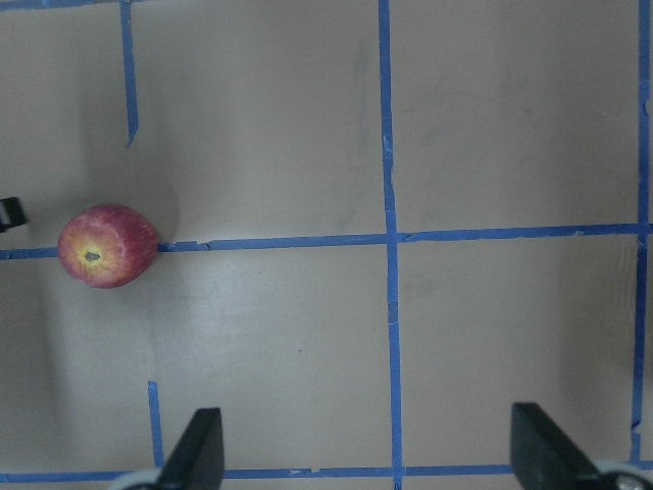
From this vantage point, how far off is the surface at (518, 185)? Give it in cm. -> 44.7 cm
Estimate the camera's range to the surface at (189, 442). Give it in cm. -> 12.4 cm
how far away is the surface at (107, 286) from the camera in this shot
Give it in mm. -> 425 mm
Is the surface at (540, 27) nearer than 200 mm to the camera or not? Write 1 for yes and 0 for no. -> 0
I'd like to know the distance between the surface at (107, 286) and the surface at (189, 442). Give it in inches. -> 13.5 in
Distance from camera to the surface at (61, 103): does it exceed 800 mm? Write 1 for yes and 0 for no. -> 0
